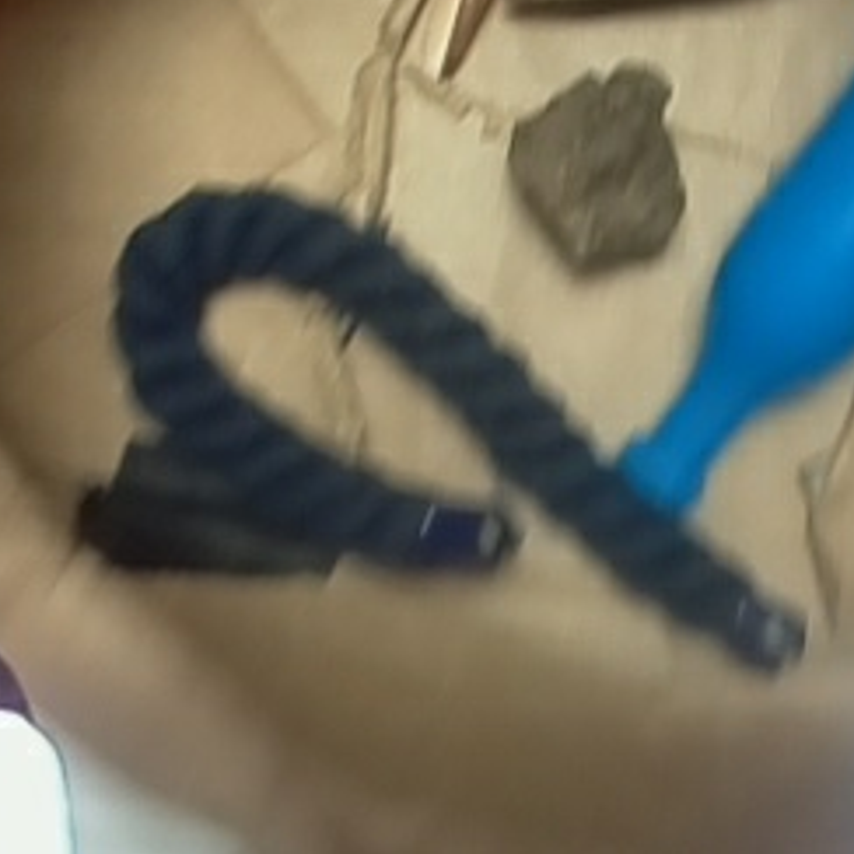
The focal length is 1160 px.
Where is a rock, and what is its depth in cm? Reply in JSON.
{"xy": [596, 166], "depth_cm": 24.4}
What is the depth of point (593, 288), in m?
0.252
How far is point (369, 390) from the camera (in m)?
0.250
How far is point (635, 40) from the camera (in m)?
0.256
